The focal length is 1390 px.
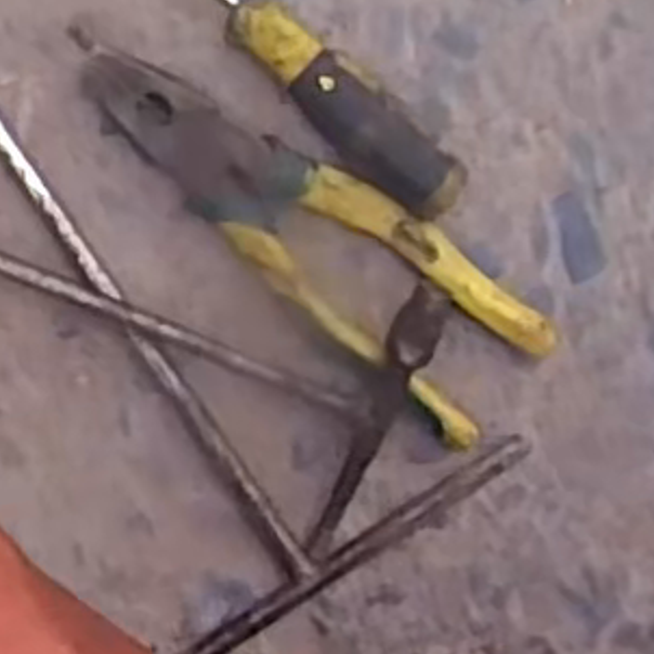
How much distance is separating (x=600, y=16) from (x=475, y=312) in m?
0.12

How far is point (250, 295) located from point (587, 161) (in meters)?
0.13

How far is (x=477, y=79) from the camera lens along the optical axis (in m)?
0.51

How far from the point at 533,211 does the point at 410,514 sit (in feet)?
0.40

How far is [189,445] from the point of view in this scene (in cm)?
51.4

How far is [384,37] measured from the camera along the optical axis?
1.651 feet

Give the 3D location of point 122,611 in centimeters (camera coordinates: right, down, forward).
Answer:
(-7.7, 10.7, 52.9)

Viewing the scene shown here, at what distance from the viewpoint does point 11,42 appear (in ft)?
1.64

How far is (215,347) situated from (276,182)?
63 mm

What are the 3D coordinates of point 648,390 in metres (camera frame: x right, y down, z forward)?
(0.122, 0.024, 0.524)

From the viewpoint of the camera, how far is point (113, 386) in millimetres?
512

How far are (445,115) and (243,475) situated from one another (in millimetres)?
152

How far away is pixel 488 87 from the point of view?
508mm

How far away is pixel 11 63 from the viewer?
19.68 inches

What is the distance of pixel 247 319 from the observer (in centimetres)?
50.6

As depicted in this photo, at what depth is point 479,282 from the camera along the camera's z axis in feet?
1.63

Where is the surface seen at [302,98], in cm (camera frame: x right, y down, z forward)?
(-0.9, -8.1, 49.3)

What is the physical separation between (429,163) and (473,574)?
0.16 m
